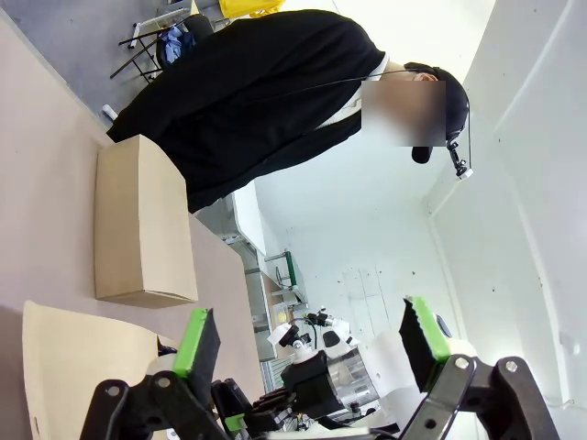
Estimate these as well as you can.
depth of the closed carton located at 143,220 -> 0.422 metres
depth of point 220,325 -> 0.881 metres
depth of point 125,263 -> 0.398 metres
depth of point 59,16 -> 1.283 metres
depth of point 544,148 -> 1.597 metres
depth of point 381,282 -> 3.360 metres
From where this photo was taken, how far away is point 566,202? -> 1.466 metres
If I'm looking through this camera, how far away is point 55,273? -> 0.327 metres
